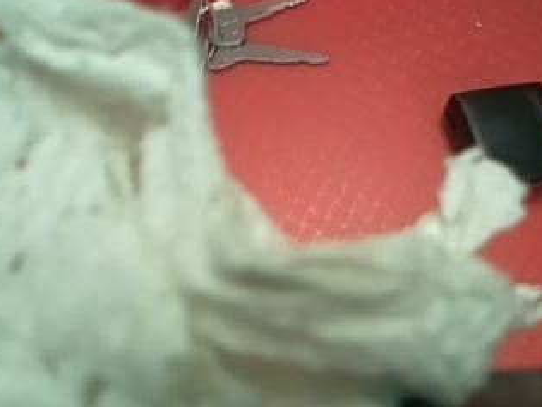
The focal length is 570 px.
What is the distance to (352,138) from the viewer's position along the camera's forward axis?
0.264 m

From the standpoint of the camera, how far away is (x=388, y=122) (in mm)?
265

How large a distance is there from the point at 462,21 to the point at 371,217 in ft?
0.361

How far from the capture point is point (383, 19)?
279mm

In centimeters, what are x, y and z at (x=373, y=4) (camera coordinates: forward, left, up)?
(28.2, -5.0, 9.8)

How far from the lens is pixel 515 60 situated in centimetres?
27.0

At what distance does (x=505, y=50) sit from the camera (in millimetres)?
272

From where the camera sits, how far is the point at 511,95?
0.240 m

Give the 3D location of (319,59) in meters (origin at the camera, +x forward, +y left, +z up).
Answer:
(0.273, -0.023, 0.068)

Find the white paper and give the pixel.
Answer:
(122, 277)

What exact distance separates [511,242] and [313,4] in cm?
14.9

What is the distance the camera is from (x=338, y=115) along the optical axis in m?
0.267

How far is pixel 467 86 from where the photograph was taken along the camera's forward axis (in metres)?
0.268
